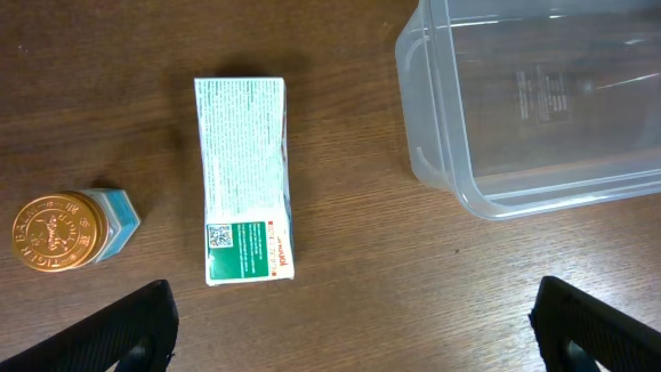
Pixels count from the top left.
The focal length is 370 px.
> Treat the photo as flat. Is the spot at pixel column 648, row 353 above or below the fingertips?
below
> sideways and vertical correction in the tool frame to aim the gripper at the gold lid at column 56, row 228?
left: 5.8 inches, down: 1.3 inches
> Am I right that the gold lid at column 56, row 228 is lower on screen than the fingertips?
no
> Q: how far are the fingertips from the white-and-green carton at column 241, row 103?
6.0 inches
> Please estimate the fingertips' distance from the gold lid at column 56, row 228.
6.6 inches
